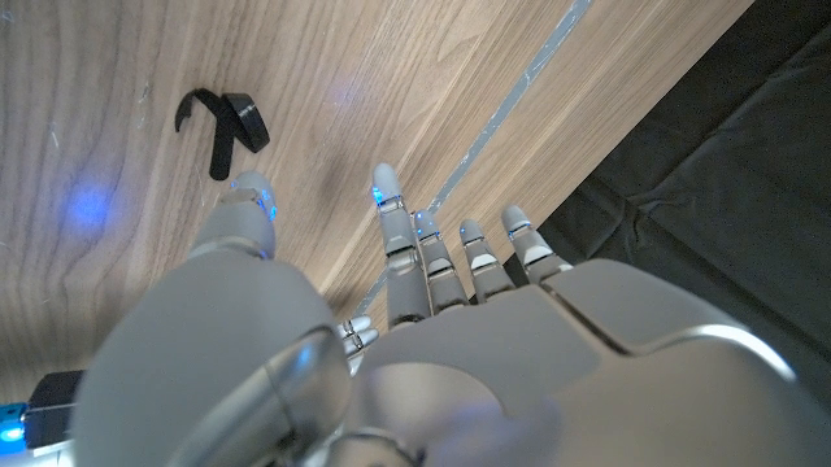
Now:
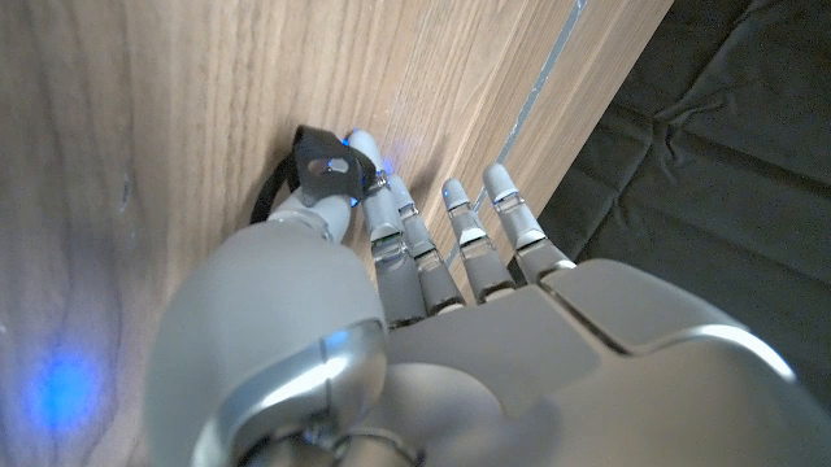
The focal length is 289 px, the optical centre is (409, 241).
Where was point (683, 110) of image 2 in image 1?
[652, 200]
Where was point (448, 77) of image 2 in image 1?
[391, 95]
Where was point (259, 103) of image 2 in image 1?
[237, 68]
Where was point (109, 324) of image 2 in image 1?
[114, 172]
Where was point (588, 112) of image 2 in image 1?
[559, 174]
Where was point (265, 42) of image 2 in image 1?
[246, 34]
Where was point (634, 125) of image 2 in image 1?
[609, 200]
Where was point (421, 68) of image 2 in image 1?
[366, 82]
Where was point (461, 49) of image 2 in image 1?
[403, 79]
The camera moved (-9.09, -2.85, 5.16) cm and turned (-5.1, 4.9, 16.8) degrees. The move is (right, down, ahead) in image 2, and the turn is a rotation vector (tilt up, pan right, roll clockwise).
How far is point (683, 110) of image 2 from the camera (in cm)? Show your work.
Same point in image 1: (652, 200)
Lens distortion: small, but non-square pixels can throw off triangulation
Depth by eye ≈ 40.5 cm
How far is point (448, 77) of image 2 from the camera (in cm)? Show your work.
Same point in image 1: (391, 95)
Lens distortion: small, but non-square pixels can throw off triangulation
Depth by eye ≈ 17.1 cm
